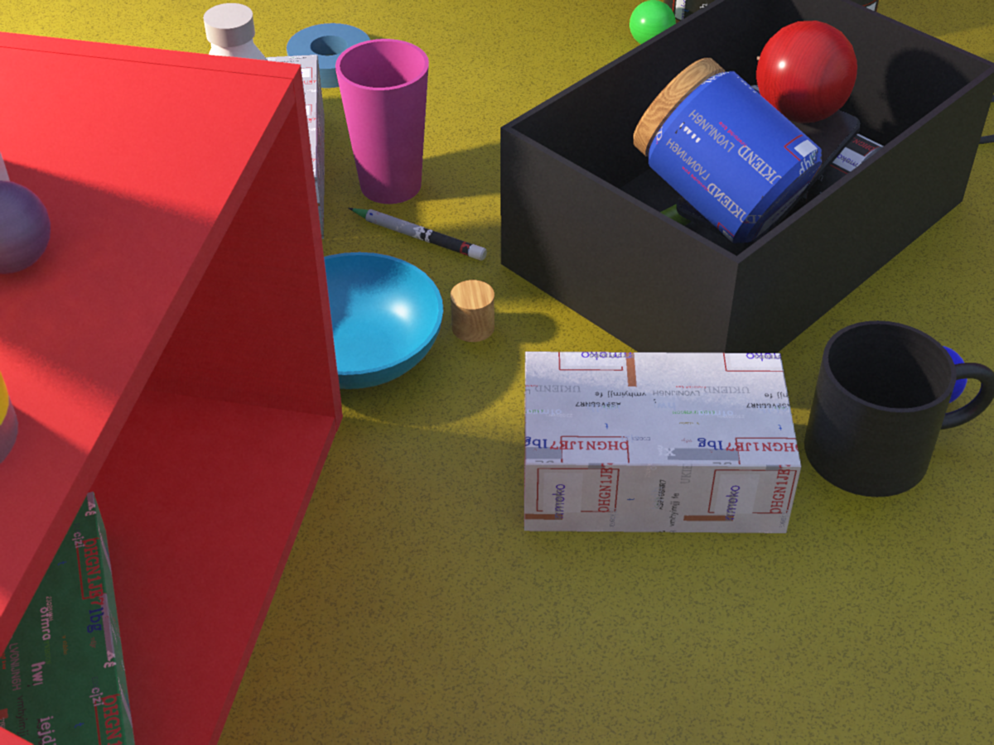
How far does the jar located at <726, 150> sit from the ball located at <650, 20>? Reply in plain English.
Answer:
Approximately 0.343 meters.
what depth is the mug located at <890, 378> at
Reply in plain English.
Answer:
Approximately 0.893 meters.
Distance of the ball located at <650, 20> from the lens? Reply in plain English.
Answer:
Depth: 1.199 meters.
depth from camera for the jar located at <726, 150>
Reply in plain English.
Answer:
I'd say 0.896 meters.
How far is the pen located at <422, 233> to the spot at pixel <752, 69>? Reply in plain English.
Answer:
About 0.316 meters, straight-line.
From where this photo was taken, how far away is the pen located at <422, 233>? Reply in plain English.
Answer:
Roughly 1.036 meters from the viewpoint.
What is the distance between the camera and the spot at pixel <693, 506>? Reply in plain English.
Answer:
0.828 meters or so.
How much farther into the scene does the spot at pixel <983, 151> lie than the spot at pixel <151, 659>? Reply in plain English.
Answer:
Around 0.351 meters, I think.
